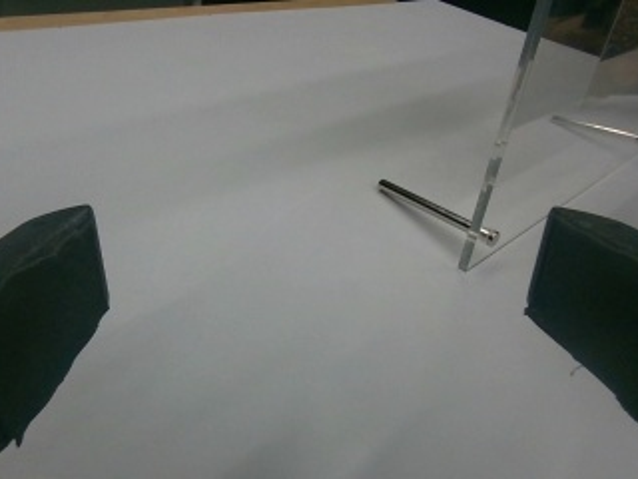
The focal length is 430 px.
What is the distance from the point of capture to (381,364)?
0.166 meters

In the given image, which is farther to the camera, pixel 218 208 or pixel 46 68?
pixel 46 68

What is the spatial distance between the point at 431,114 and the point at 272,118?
134 millimetres

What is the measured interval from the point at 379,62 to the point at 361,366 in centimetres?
34.2

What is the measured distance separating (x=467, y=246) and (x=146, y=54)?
0.966ft

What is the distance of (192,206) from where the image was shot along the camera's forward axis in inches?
8.37

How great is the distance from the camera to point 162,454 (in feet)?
0.413

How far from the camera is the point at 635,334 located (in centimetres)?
7.0

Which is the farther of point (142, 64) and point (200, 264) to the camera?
point (142, 64)

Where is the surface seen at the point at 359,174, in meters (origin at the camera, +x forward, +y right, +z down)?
(0.263, 0.024, -0.039)

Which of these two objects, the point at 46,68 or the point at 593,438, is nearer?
the point at 593,438

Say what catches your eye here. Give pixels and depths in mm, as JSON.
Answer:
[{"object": "metal pin", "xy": [435, 208], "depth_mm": 241}]

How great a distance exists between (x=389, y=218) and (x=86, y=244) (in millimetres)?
181

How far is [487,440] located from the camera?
0.497 ft

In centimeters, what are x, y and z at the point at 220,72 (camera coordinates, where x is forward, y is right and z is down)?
(34.3, -8.0, -13.4)

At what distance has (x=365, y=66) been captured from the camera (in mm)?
410

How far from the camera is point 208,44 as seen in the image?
384 millimetres

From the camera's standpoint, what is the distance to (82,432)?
12.6 centimetres
